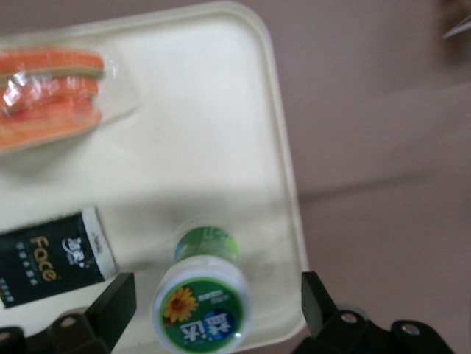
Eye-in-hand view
In the photo, does the tray at [213, 141] appear to the left of the hand? (yes/no)
Answer "not visible" if you can't see it. Yes.
Point to a sandwich, then give the depth in mm. Answer "not visible" if you can't see it. [51, 91], 168 mm
Point to the green gum, then give the depth in mm. Answer "not visible" if you can't see it. [201, 304], 155 mm
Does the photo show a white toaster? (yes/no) No.
